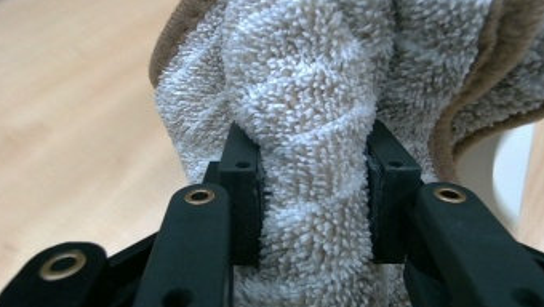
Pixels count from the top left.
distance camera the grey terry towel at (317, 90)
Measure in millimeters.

About 84 mm.

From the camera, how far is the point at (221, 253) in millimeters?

Somewhere near 61 mm.

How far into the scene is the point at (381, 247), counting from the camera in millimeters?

It's roughly 86 mm from the lens.

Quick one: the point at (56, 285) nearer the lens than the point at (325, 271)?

Yes

